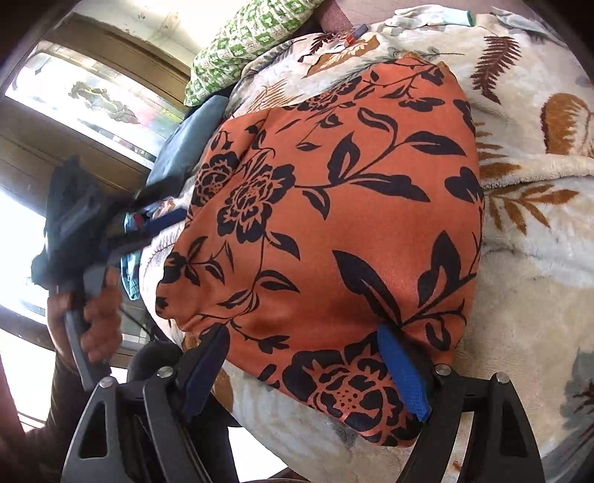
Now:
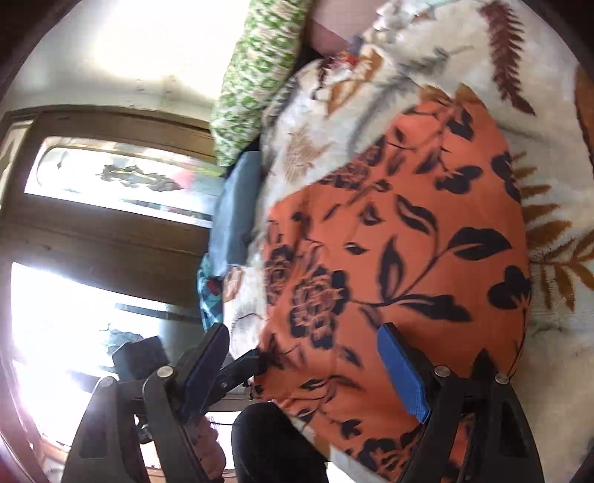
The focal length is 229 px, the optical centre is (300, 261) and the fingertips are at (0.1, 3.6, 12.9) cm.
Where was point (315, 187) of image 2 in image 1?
[278, 110]
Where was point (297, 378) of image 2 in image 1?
[214, 288]
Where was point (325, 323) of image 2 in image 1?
[258, 212]
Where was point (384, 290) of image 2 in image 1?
[333, 173]
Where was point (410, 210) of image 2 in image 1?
[372, 116]
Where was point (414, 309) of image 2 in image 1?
[367, 187]
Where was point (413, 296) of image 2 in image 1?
[366, 175]
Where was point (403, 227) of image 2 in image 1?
[363, 126]
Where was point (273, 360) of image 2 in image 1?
[188, 268]
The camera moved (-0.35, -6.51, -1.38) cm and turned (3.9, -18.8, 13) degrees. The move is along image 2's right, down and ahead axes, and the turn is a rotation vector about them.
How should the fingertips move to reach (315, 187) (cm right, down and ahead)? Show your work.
Match in image 1: (278, 110)
Lens distortion: too large to triangulate
Estimated depth ≈ 22.3 cm
Right of the camera ≈ 1.5 cm
Down from the camera ≈ -7.5 cm
From the fingertips = (right, down, depth) − fingertips = (1.5, -7.5, 22.3) − (0.1, 3.6, 12.9) = (1.4, -11.1, 9.4) cm
Between the fingers? no
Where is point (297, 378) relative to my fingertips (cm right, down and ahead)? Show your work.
Match in image 1: (214, 288)
Lens distortion: too large to triangulate
Estimated depth ≈ 18.4 cm
Right of the camera ≈ -0.2 cm
Down from the camera ≈ 10.3 cm
From the fingertips = (right, down, depth) − fingertips = (-0.2, 10.3, 18.4) − (0.1, 3.6, 12.9) = (-0.3, 6.7, 5.5) cm
Between the fingers? no
